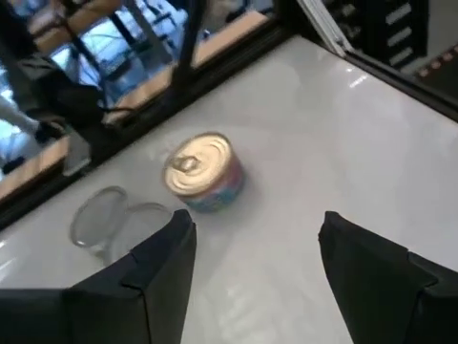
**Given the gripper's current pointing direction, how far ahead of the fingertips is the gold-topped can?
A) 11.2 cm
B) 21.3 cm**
B

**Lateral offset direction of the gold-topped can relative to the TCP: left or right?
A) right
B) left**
B

